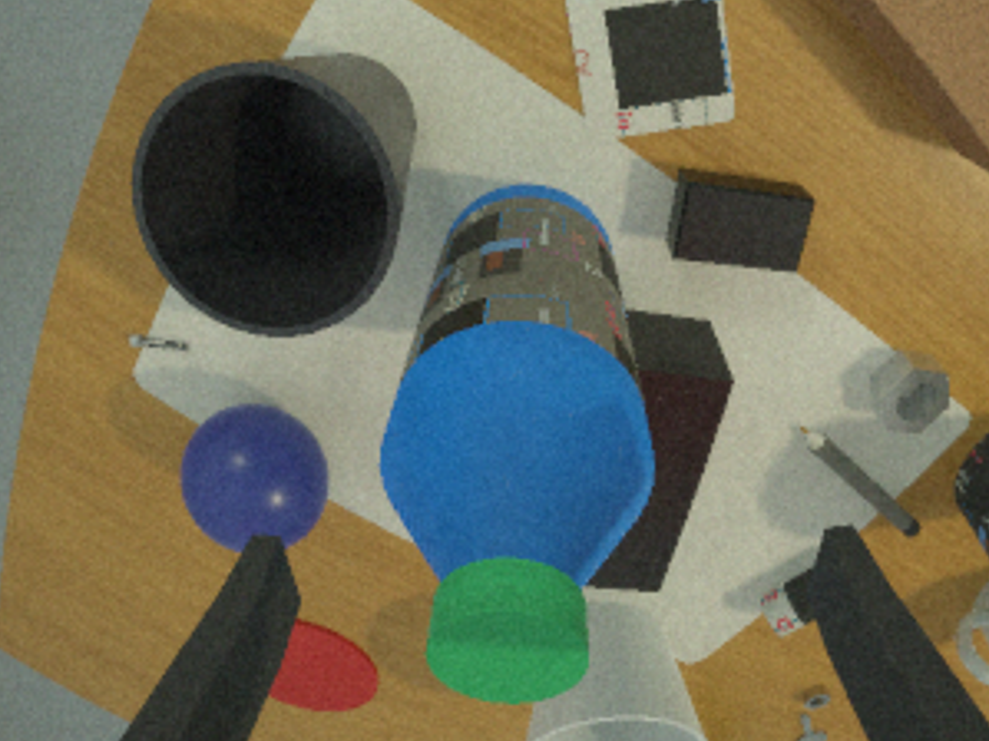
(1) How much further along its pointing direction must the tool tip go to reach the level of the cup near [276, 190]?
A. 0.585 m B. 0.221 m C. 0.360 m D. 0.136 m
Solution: D. 0.136 m
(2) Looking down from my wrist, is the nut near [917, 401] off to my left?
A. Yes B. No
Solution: B. No
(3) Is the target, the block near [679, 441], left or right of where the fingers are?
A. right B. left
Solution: A. right
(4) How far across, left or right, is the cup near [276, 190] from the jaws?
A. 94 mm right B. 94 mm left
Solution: B. 94 mm left
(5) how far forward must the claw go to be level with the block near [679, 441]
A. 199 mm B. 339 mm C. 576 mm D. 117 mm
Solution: D. 117 mm
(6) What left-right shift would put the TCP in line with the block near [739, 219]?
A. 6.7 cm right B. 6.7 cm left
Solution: A. 6.7 cm right
